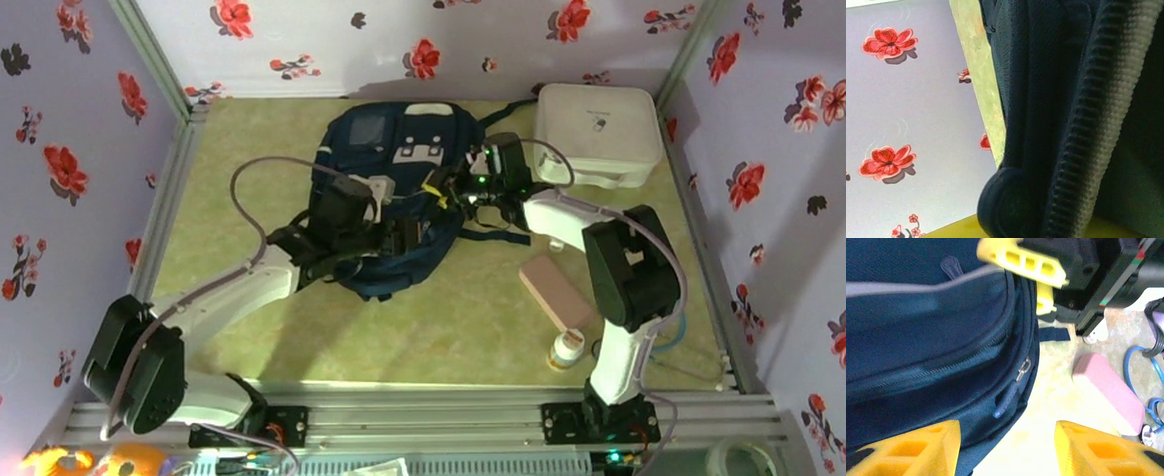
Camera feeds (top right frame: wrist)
Work out how much the end effector should move sideways and vertically to point at the backpack at (1107, 116). 1.5 cm right / 4.8 cm up
Range to the backpack at (1107, 116)? 5.4 cm
